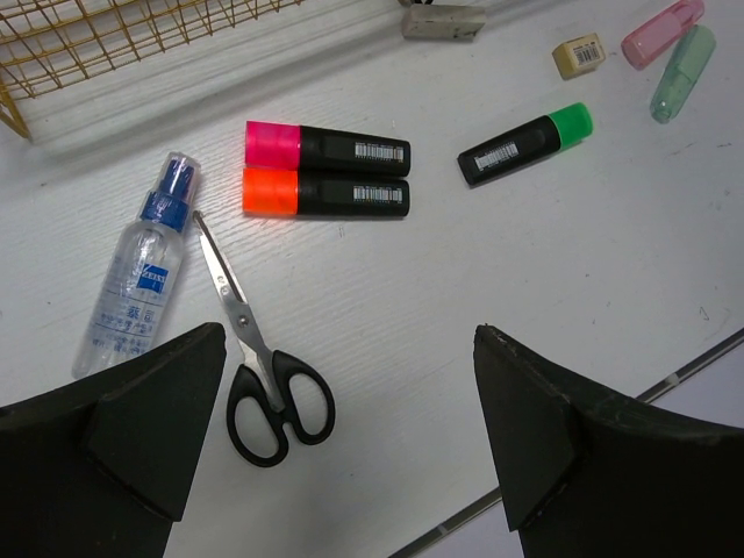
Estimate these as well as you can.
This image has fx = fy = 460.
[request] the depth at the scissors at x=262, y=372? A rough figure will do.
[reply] The camera is 277 millimeters from the scissors at x=262, y=372.
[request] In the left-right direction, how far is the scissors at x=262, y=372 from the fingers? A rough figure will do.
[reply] 56 millimeters to the left, more or less.
